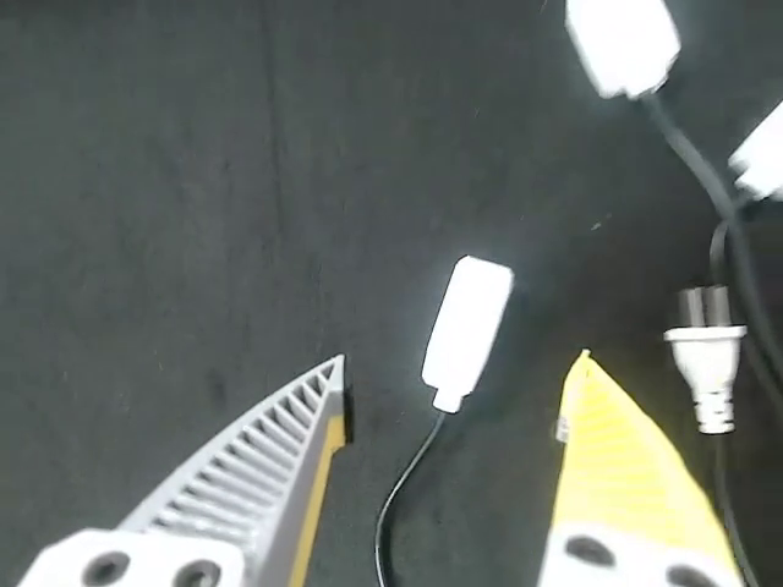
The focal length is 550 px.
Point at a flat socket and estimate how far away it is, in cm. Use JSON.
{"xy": [469, 323], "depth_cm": 19.9}
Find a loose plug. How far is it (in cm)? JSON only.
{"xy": [707, 354], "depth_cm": 20.3}
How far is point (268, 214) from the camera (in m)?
0.259
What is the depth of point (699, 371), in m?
0.202
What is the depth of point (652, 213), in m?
0.226
